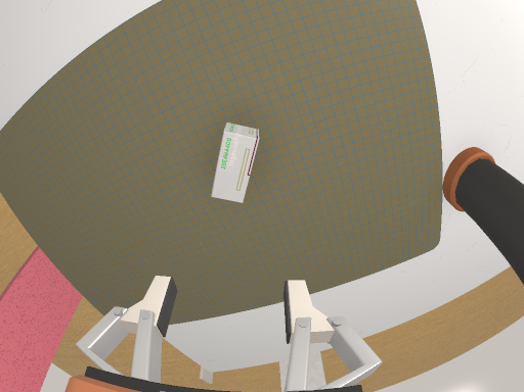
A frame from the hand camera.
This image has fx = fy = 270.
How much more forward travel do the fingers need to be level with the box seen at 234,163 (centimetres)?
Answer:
13.5
